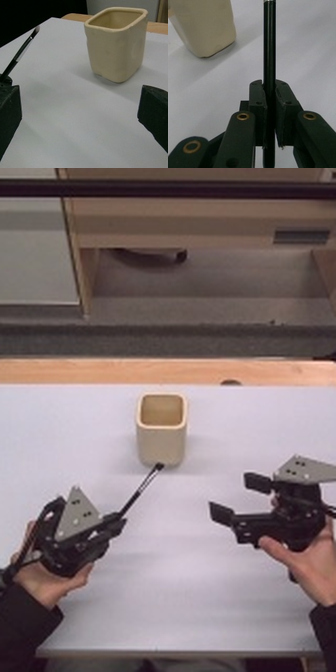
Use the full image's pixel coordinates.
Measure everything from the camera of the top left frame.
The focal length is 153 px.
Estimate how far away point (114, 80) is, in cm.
27.6
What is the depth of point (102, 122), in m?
0.233
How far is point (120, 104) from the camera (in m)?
0.248
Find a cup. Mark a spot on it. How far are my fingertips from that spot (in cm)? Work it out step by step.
Where the fingertips would meet: pixel (78, 92), depth: about 11.2 cm
Cup: pixel (117, 42), depth: about 21.8 cm
Ahead = object depth - fingertip depth = 21.8 - 11.2 = 10.6 cm
Right of the fingertips: about 6.4 cm
Down from the fingertips: about -6.6 cm
Straight-line distance = sqrt(ahead^2 + right^2 + down^2) = sqrt(10.6^2 + 6.4^2 + (-6.6)^2) = 14.0 cm
